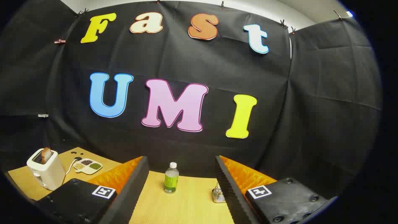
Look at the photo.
1. From the camera, how far is pixel column 271, row 153 in millimetres? Digits only.
872
2. Tell me how far into the scene pixel column 192, row 129 sits, measured from the camera. Use millimetres. Digits only.
792
3. Can you see whether pixel column 170, row 197 or pixel column 232, row 48 is farther from the camera?
pixel column 232, row 48
4. What distance is there between pixel column 170, row 197 and pixel column 268, row 95 in millimetres? Digits only.
877
